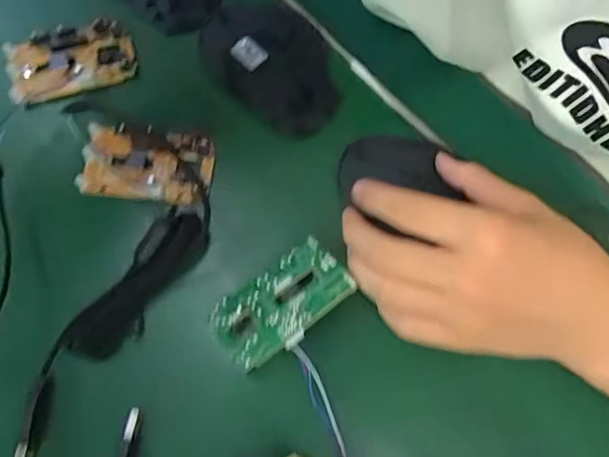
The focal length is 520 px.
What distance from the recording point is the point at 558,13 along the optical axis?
23.1 centimetres

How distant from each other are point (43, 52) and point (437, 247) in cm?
28.8

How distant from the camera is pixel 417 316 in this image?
10.79 inches

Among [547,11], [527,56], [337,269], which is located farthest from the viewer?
[337,269]

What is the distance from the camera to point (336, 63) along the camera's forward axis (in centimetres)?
35.6

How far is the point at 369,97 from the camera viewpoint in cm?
35.1

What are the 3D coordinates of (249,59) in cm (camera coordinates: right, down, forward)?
(-3.7, -11.3, 35.0)

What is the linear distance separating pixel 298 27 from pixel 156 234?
0.580 feet

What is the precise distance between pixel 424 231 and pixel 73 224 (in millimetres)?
235

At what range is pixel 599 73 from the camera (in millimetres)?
247

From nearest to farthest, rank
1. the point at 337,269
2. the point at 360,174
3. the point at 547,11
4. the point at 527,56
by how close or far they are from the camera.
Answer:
1. the point at 547,11
2. the point at 527,56
3. the point at 337,269
4. the point at 360,174

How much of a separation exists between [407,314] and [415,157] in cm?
10.8

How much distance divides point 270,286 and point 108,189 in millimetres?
122

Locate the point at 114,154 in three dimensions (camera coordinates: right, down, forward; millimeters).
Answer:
(-121, -47, 334)

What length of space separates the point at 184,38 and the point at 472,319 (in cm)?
26.0

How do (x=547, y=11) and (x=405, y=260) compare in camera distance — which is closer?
(x=547, y=11)

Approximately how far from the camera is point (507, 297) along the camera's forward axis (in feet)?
0.853

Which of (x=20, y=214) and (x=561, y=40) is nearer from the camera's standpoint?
(x=561, y=40)

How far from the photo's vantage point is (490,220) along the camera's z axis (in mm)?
257

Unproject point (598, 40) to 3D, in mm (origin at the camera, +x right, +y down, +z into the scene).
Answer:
(134, -85, 236)

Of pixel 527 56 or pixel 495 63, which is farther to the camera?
pixel 495 63

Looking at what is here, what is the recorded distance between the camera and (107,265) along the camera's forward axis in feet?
1.191

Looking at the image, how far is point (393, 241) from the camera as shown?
0.898ft
